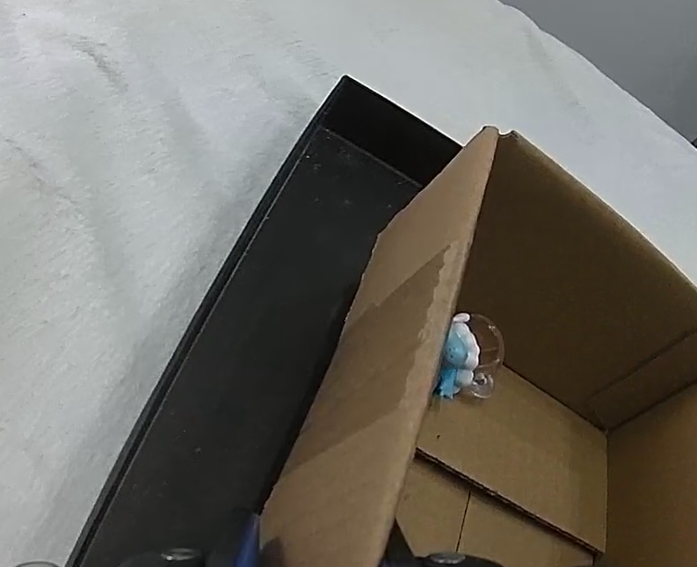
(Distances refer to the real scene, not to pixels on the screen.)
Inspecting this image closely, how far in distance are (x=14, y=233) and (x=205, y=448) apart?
0.107 m

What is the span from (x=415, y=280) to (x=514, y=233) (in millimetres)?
84

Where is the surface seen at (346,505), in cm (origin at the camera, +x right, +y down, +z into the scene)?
(0.0, 4.5, 12.9)

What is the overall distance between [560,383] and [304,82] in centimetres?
21.4

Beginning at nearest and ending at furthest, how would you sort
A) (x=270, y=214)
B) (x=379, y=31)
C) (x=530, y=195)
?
1. (x=530, y=195)
2. (x=270, y=214)
3. (x=379, y=31)

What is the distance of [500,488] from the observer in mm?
250

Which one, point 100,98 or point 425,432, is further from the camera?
point 100,98

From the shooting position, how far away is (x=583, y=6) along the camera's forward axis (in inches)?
56.49

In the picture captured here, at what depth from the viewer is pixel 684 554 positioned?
207mm

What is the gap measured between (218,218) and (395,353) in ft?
0.463

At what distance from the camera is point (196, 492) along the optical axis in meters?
0.202

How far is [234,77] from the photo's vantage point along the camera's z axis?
33.7 cm

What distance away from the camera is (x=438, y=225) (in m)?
0.193

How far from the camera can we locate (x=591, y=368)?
27.6cm

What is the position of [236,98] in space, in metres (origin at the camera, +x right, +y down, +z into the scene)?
(-0.056, -0.096, 0.327)

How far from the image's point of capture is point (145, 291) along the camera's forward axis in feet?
0.777

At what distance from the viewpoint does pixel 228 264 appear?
0.761ft

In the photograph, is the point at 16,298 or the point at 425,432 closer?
the point at 16,298

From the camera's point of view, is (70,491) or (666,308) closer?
(70,491)

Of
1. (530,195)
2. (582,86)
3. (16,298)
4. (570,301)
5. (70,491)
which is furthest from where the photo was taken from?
(582,86)

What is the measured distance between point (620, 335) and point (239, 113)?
20.8 centimetres

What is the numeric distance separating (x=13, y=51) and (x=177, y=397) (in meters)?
0.193

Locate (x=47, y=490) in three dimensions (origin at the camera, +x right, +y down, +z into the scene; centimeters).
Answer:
(-9.3, 6.2, 18.1)
